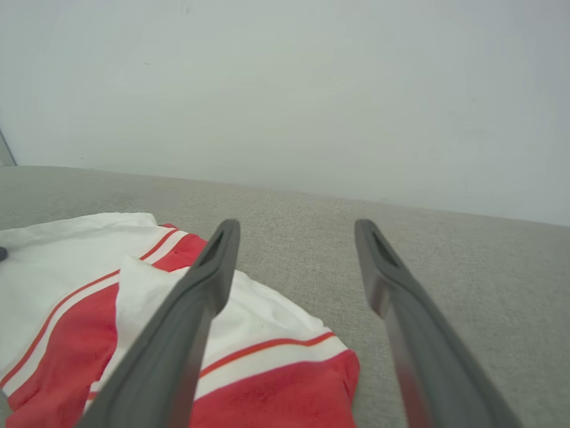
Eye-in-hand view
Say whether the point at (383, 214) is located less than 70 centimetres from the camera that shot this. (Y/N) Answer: Y
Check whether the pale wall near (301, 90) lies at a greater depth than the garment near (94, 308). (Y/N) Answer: Y
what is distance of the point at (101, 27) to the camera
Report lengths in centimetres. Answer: ~57.4 centimetres
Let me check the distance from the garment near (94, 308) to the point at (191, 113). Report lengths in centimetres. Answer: ~51.1 centimetres
